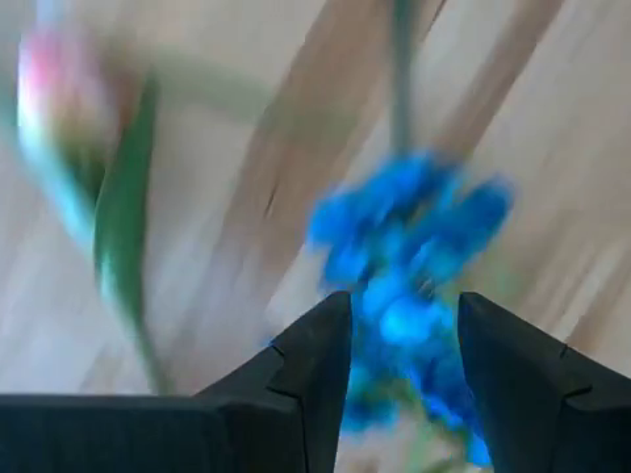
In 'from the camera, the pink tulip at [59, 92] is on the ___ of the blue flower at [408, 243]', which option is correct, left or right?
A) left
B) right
A
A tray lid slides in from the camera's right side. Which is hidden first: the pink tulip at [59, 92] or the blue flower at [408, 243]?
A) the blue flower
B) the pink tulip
A
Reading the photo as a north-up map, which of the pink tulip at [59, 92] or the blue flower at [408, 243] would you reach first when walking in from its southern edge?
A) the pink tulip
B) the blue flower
B
